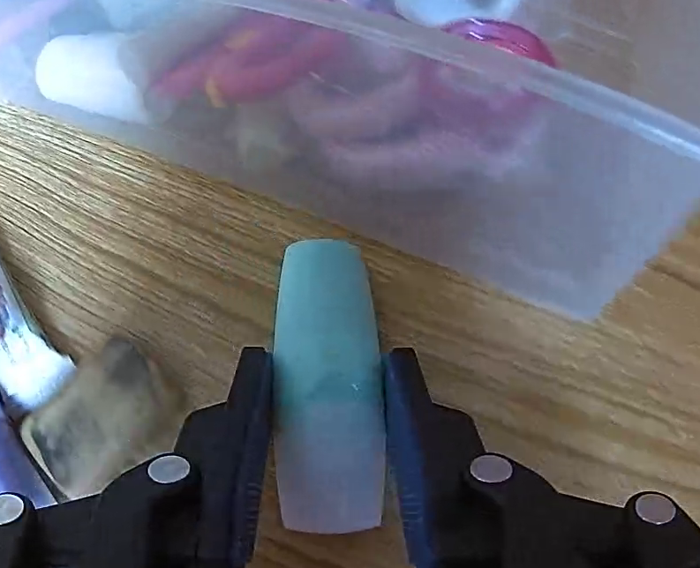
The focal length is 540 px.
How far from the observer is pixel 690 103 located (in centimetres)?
10.1

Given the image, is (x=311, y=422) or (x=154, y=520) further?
(x=311, y=422)

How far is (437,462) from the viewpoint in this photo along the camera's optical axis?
0.081 m

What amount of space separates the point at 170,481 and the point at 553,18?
0.211 meters

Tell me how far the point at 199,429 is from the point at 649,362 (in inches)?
4.45

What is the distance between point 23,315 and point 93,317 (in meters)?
0.020

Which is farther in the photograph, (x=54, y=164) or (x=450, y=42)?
(x=54, y=164)

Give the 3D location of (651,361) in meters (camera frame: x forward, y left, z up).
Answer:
(0.130, -0.081, -0.022)

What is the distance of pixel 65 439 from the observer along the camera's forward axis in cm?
11.2

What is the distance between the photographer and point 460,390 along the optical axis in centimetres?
12.9

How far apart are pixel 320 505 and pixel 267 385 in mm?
29

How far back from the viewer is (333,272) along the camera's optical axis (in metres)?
0.132

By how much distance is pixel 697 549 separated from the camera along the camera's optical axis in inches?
2.25

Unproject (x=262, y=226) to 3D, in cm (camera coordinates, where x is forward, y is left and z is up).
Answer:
(15.5, 2.5, 1.6)

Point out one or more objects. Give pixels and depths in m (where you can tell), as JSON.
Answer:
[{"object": "clear plastic bin", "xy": [583, 220]}, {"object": "teal tube", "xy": [325, 301], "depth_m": 0.123}]

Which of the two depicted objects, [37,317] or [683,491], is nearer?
[683,491]

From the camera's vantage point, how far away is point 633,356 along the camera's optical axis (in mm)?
131

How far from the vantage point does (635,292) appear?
13.9cm
